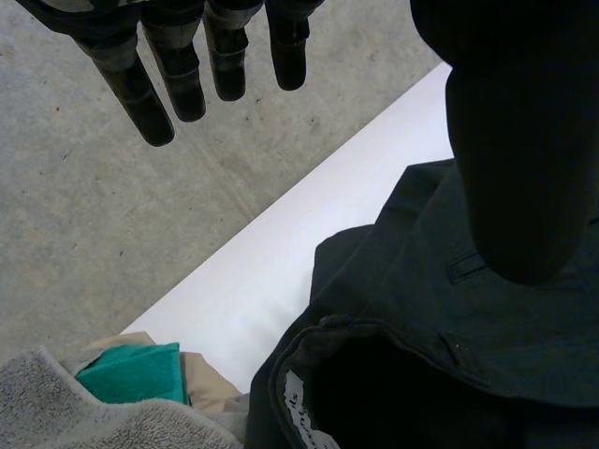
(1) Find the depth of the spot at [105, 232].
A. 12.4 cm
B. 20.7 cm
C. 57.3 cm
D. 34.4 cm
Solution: C. 57.3 cm
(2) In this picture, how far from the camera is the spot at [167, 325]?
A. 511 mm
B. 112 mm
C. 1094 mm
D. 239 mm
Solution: A. 511 mm
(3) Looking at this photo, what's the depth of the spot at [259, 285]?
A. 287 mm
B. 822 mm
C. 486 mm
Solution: C. 486 mm
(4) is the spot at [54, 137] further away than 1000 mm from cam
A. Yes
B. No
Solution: B. No
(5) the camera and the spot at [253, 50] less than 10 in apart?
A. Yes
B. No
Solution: B. No
